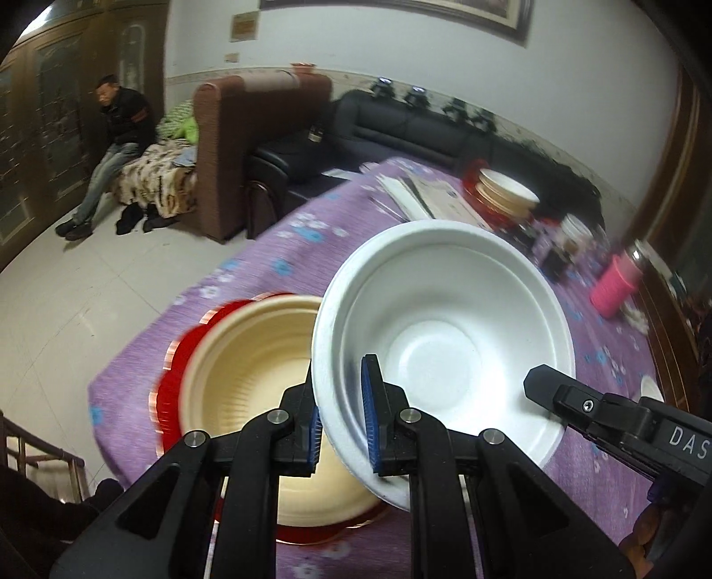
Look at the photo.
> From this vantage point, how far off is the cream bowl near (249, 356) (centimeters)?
17.8
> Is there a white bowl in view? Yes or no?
yes
